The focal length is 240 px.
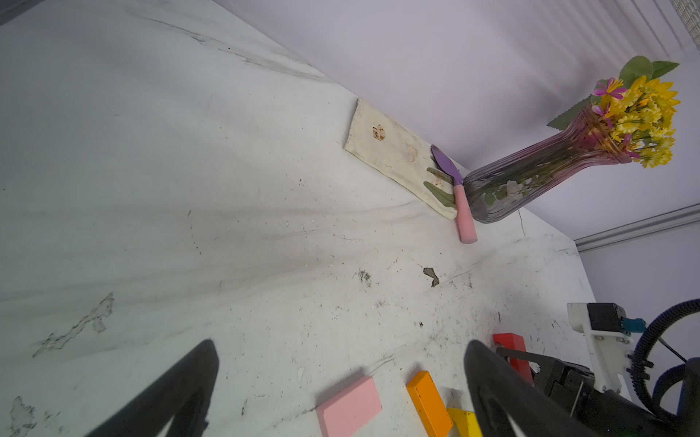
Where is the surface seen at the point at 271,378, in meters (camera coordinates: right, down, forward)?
(-0.064, 0.137, 0.221)

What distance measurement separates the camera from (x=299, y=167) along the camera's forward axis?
32.6 centimetres

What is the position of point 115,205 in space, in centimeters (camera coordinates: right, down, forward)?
(-19.8, -0.8, 21.4)

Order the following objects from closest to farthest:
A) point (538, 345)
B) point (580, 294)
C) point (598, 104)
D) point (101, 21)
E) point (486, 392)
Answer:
point (486, 392), point (101, 21), point (598, 104), point (538, 345), point (580, 294)

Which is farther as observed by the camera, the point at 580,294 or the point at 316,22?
the point at 580,294

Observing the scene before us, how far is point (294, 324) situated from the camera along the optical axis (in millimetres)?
248

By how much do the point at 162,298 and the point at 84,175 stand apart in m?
0.121

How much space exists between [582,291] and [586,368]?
0.430 meters

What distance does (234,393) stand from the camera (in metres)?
0.204

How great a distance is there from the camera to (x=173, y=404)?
0.071 metres

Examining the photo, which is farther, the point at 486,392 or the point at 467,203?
the point at 467,203

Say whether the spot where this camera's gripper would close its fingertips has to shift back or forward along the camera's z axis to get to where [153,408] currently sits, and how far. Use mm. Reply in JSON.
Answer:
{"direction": "back", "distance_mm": 30}

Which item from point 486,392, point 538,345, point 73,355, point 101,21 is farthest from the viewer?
point 538,345

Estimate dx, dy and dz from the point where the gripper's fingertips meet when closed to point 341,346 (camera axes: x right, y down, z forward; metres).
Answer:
(-0.001, 0.080, 0.169)

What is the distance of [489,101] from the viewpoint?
45.1cm

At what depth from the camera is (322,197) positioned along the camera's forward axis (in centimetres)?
32.6

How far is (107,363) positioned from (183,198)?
0.134 m

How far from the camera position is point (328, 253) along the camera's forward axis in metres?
0.298

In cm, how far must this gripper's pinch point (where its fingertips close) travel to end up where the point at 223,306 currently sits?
17.1

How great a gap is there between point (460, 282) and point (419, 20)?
38.3 cm

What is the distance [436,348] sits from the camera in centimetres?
32.4

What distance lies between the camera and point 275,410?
0.213 metres

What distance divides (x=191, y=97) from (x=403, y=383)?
394 mm

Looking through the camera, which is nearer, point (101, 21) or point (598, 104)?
point (101, 21)

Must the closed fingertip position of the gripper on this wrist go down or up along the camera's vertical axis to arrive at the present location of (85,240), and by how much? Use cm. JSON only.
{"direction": "up", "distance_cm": 3.2}

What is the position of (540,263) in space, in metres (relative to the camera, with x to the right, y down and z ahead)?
(0.448, 0.101, 0.560)

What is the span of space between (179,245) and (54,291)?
80 mm
